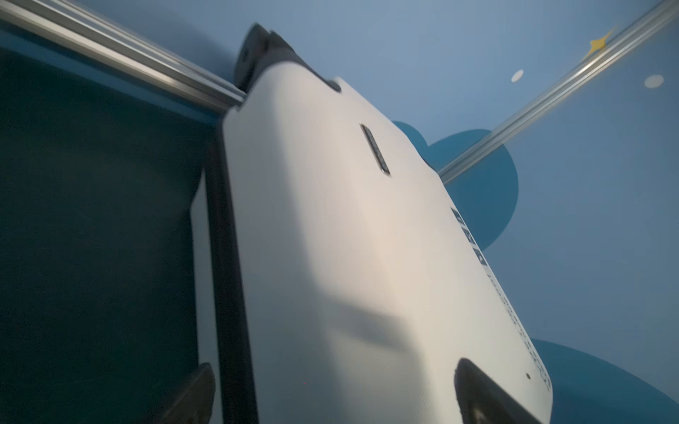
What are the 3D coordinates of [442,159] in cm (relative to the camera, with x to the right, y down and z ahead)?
(31.4, -17.8, 69.7)

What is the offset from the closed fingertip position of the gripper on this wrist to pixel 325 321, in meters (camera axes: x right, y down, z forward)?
(-0.004, -0.009, 0.017)

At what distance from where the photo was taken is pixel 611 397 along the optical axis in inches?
20.02

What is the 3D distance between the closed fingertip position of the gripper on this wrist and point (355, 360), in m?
0.016

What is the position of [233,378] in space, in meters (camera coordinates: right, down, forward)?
(-0.064, 0.090, 0.149)

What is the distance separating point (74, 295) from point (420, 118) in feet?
1.924

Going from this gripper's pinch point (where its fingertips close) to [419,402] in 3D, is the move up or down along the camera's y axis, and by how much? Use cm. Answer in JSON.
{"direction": "down", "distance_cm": 2.0}

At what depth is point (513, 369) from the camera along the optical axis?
0.193 m

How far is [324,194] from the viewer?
13.1cm

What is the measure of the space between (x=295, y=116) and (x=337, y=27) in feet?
0.848

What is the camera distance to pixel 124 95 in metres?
0.300

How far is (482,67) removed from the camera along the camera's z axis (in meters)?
0.470

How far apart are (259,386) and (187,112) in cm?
36.4

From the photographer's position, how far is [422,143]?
0.600m

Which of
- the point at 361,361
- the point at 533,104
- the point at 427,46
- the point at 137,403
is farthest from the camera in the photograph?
the point at 533,104

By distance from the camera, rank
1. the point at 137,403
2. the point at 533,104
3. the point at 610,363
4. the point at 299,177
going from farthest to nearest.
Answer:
the point at 533,104 > the point at 610,363 > the point at 137,403 > the point at 299,177

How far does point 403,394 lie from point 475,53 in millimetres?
544

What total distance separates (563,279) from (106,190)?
85.5 cm

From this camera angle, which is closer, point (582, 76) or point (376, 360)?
point (376, 360)

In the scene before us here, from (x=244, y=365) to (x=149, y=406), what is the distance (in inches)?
4.70

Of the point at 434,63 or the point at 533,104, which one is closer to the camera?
the point at 434,63

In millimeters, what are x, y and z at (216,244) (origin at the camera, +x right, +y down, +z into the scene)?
(-93, 14, 185)

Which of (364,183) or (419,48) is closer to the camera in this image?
(364,183)

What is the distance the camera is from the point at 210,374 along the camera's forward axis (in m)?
0.087

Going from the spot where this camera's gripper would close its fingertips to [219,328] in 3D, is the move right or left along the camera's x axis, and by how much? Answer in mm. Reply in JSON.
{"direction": "left", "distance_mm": 81}

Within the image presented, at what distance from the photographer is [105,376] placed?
0.600 feet

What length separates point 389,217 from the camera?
15.3 cm
